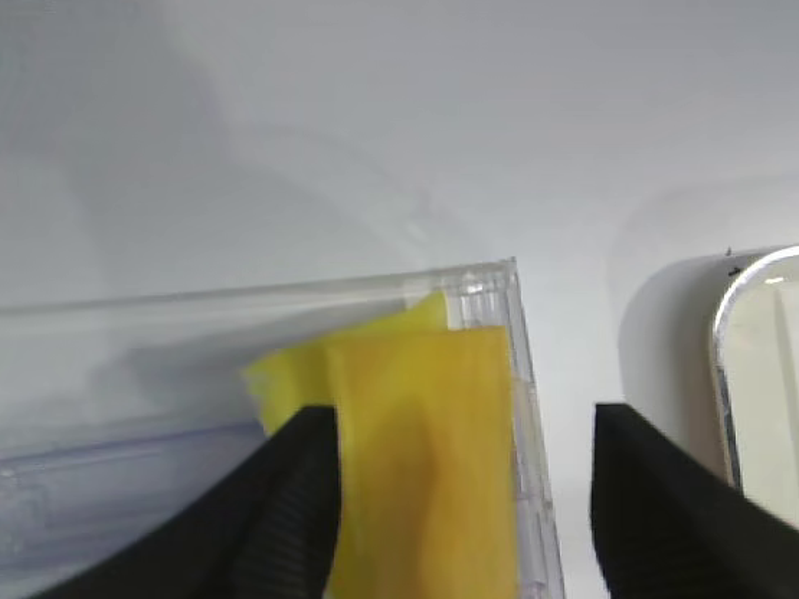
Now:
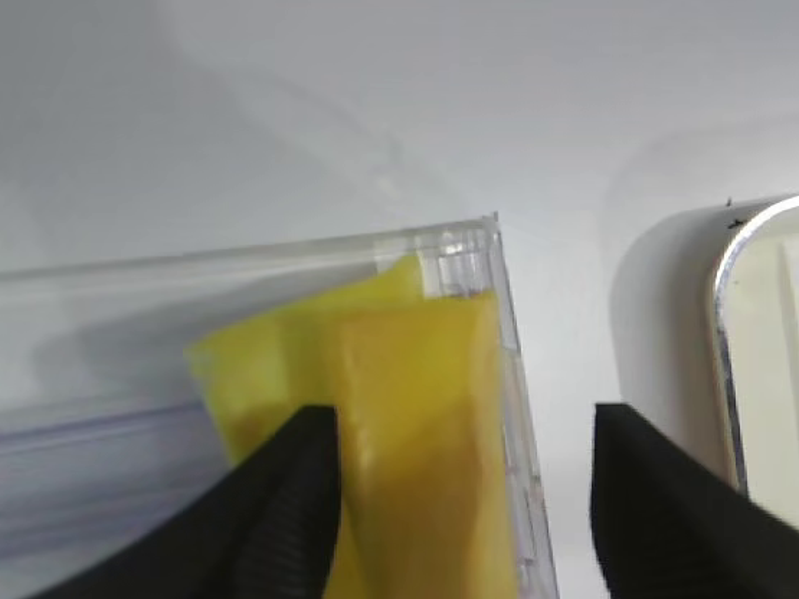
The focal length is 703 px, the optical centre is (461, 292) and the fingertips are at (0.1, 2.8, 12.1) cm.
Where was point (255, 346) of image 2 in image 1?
[299, 369]
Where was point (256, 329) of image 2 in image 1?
[300, 354]
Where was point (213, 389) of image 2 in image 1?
[266, 410]
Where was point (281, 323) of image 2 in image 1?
[322, 349]
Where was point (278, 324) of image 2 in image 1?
[320, 351]
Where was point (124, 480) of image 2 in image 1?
[169, 494]
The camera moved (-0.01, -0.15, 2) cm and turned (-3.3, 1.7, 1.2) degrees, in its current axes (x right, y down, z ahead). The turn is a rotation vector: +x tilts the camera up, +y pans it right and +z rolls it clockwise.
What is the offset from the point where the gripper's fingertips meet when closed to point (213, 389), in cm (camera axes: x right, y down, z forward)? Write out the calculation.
In image 1: (266, 410)
Lens distortion: small
Corrected for the turn = (266, 410) rotated by (3.3, -1.7, -1.2) degrees = (247, 374)
Shift in x = 247 − 213 = 34 px
Pixels from centre = 247 − 461 = -214 px
Depth = (focal length × move right − pixels from centre × move ahead) ÷ shift = (703 × (-0.01) − (-214) × 2) ÷ 34 = (-7.03 − (-428)) ÷ 34 = 420.97 ÷ 34 = 12.4 cm
Right of the camera = (x − centre x) × depth ÷ focal length = (213 − 461) × 12.4 ÷ 703 = -4.4 cm
Down from the camera = (y − centre y) × depth ÷ focal length = (389 − 292) × 12.4 ÷ 703 = 1.7 cm
Offset = (right, down, depth) − fingertips = (-4.4, 1.7, 12.4) − (0.1, 2.8, 12.1) = (-4.5, -1.1, 0.3) cm
If I closed now, would that point be between the fingertips? maybe
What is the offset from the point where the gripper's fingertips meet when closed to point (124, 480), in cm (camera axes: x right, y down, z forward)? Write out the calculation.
In image 1: (169, 494)
Lens distortion: small
Corrected for the turn = (169, 494) rotated by (3.3, -1.7, -1.2) degrees = (153, 459)
Shift in x = 153 − 124 = 29 px
Pixels from centre = 153 − 461 = -308 px
Depth = (focal length × move right − pixels from centre × move ahead) ÷ shift = (703 × (-0.01) − (-308) × 2) ÷ 29 = (-7.03 − (-616)) ÷ 29 = 608.97 ÷ 29 = 21.0 cm
Right of the camera ≈ -9.9 cm
Down from the camera ≈ 5.5 cm
Offset = (right, down, depth) − fingertips = (-9.9, 5.5, 21.0) − (0.1, 2.8, 12.1) = (-10.0, 2.7, 8.9) cm
If I closed now, would that point be between the fingertips? no
